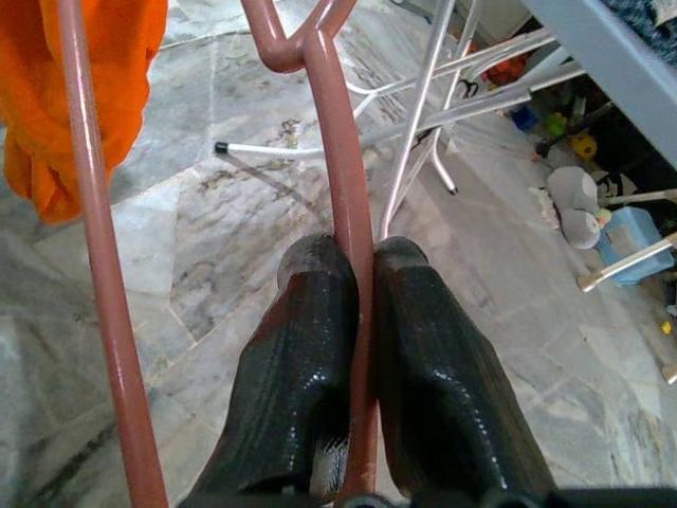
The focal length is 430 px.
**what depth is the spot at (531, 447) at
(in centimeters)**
7.3

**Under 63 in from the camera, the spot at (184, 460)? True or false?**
True

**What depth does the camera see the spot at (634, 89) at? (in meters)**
0.482

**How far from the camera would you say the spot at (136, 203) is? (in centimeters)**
85.9

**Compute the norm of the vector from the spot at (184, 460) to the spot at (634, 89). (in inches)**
32.9

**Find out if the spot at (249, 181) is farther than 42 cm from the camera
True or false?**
True

